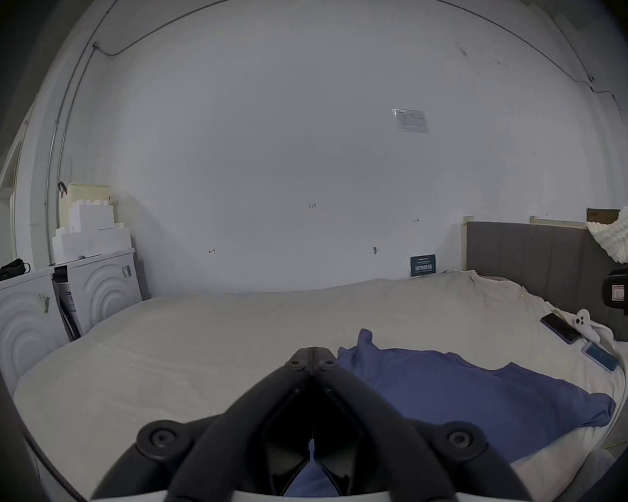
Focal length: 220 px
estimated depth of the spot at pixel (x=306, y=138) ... 114.9 cm
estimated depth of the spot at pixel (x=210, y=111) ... 112.7 cm
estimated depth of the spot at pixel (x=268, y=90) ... 110.4 cm
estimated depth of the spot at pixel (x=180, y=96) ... 110.8 cm
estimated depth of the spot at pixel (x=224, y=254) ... 124.8 cm
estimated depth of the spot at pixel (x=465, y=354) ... 43.0 cm
